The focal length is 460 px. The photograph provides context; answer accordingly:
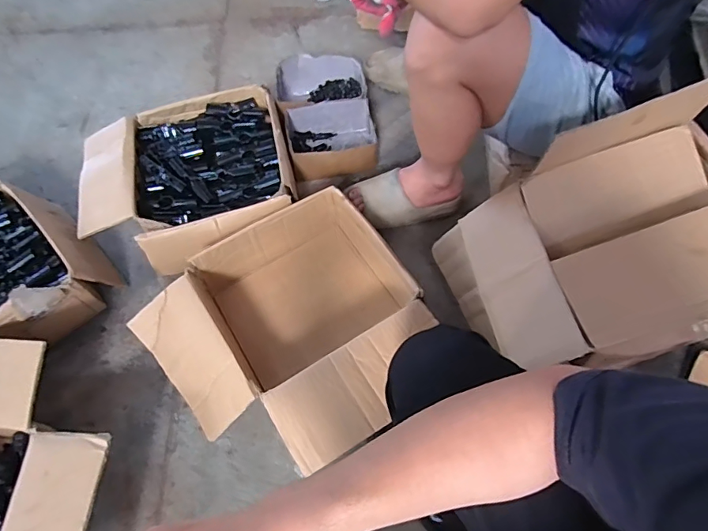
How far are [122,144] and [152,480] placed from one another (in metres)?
0.654

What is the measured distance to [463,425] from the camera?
312mm

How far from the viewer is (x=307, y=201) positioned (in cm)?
88.7

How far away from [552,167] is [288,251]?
1.657 feet

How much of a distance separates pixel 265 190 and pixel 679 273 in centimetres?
69.2

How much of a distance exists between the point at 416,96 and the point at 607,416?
1.781 ft

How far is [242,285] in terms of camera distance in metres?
0.909

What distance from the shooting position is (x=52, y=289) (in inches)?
30.94

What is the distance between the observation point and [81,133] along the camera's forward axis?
1152 millimetres

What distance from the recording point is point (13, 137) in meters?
1.156

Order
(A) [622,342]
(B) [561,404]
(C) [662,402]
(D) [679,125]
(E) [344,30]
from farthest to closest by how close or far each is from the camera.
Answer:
(E) [344,30], (D) [679,125], (A) [622,342], (B) [561,404], (C) [662,402]

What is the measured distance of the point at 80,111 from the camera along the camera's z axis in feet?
3.864

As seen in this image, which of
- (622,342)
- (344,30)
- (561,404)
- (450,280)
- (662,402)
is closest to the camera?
(662,402)

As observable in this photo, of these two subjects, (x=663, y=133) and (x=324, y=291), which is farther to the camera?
(x=324, y=291)

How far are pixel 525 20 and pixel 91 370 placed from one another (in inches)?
36.34

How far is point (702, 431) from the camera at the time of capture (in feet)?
0.759

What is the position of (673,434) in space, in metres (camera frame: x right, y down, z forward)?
(0.160, 0.085, 0.239)

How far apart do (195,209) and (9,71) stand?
0.863 metres

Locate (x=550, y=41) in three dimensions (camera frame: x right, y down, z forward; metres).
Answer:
(0.279, -0.320, 0.687)

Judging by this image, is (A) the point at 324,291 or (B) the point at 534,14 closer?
(B) the point at 534,14

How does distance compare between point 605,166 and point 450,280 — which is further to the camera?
point 450,280

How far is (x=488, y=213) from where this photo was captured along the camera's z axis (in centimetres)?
79.1

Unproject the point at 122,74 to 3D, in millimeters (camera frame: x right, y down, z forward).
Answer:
(-639, -525, 1246)
